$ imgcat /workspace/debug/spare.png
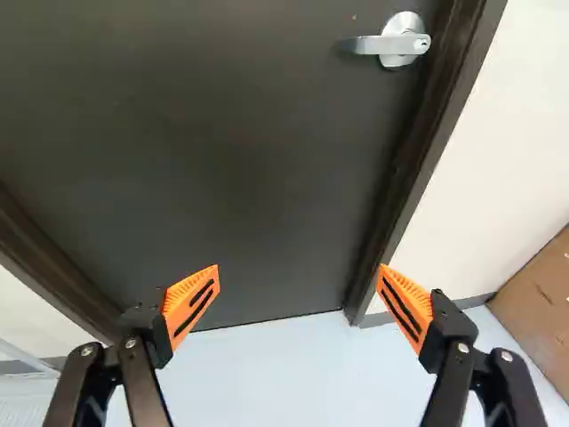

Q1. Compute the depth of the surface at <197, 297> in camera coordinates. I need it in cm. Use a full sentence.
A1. Relative to the camera, the surface at <197, 297> sits at a depth of 15.6 cm.

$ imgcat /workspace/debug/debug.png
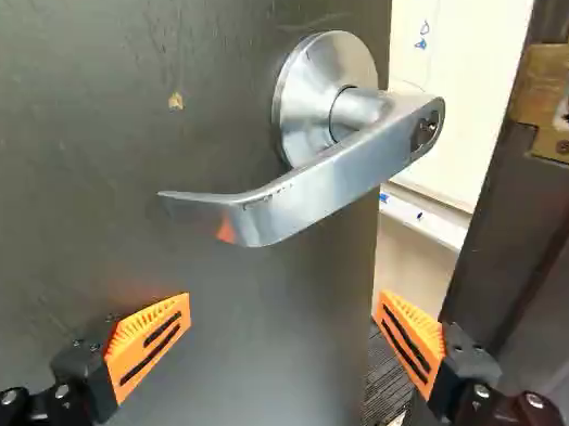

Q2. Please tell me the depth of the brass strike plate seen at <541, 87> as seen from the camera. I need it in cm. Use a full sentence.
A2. The estimated depth of the brass strike plate seen at <541, 87> from the camera is 14.5 cm.

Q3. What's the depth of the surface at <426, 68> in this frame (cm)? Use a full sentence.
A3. The range from the camera to the surface at <426, 68> is 51.7 cm.

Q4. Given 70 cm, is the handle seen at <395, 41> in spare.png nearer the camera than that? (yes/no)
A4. yes

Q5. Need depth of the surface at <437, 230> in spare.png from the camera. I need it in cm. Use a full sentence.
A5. The camera's distance to the surface at <437, 230> in spare.png comes out to 67.5 cm.

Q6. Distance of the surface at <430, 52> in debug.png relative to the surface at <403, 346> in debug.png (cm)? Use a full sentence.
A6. The direct distance between the surface at <403, 346> in debug.png and the surface at <430, 52> in debug.png works out to 54.0 cm.

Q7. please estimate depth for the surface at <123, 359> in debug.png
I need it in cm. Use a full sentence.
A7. From where the picture was taken, the surface at <123, 359> in debug.png is about 11.2 cm away.

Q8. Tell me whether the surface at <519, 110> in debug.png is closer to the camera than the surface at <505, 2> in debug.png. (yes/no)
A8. yes

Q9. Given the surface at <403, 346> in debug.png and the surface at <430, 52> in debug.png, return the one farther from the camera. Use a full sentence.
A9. Comparing how far the surface at <403, 346> in debug.png and the surface at <430, 52> in debug.png are from the camera, the farther is the surface at <430, 52> in debug.png.

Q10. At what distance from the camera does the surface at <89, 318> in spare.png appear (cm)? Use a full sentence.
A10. The range from the camera to the surface at <89, 318> in spare.png is 65.8 cm.

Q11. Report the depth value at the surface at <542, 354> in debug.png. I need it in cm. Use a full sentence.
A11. The camera depth at the surface at <542, 354> in debug.png is 17.4 cm.

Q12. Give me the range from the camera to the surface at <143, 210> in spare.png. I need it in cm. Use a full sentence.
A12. Along the camera's viewing axis, the surface at <143, 210> in spare.png is 53.0 cm out.

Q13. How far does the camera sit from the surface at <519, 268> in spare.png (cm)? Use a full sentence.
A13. The surface at <519, 268> in spare.png has a depth from the camera of 89.6 cm.

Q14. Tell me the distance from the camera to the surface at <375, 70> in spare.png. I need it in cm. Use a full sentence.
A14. The picture puts the surface at <375, 70> in spare.png at a depth of 40.8 cm.

